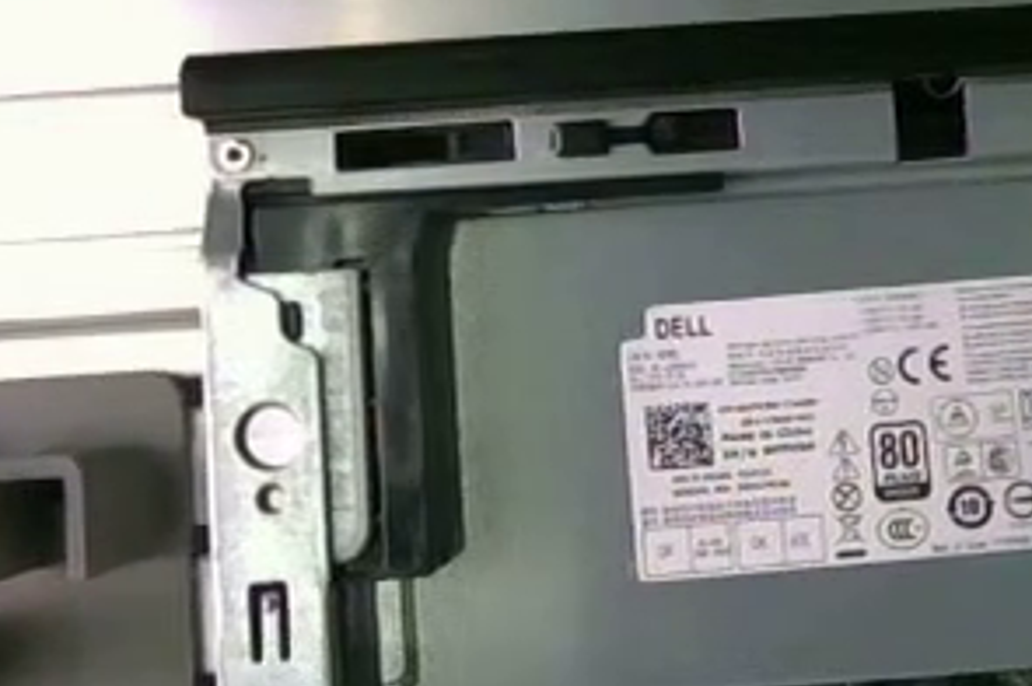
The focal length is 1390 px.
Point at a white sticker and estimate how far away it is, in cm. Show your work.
Position in the image: (897, 421)
Edges: (862, 293), (885, 561)
Span in pixels = sqrt((885 - 862)^2 + (561 - 293)^2) = 269 px
Physical span: about 4.2 cm
Depth = focal length * physical span / span in pixels = 1390 * 4.2 / 269 = 21.7 cm
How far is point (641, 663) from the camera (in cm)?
21.4
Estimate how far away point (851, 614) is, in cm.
21.5
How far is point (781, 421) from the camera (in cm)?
21.6
